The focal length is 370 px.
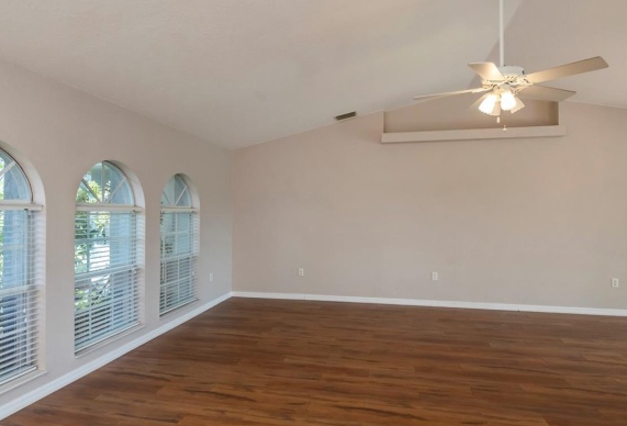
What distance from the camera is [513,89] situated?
8.64 ft

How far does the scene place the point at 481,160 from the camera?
17.6ft

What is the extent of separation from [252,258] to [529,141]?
4.55 m

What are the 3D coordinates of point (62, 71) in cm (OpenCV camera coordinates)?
(-190, -107, 271)

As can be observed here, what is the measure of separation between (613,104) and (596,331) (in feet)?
9.82

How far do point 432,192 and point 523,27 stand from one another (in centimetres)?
261

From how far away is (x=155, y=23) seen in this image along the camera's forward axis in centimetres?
231

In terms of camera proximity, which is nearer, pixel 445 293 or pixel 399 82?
pixel 399 82

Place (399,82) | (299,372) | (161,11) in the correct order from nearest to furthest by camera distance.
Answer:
(161,11), (299,372), (399,82)

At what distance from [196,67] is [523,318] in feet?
16.2

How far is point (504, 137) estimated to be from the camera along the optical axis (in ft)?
17.2

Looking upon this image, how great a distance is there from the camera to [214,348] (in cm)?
379

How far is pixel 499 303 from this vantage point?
536 cm

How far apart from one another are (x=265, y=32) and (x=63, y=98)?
1.72 meters

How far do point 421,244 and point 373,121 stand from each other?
2.02 m

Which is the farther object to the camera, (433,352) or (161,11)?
(433,352)

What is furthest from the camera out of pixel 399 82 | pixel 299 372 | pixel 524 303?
pixel 524 303

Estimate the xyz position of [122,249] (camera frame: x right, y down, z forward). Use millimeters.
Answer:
(-1979, 376, 3753)

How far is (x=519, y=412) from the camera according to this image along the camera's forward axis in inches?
104

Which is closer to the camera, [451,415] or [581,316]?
[451,415]

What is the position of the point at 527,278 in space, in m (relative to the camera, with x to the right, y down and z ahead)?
(3.04, 0.92, 5.29)

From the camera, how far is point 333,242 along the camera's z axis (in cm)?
583

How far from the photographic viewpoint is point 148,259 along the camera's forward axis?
4000 millimetres
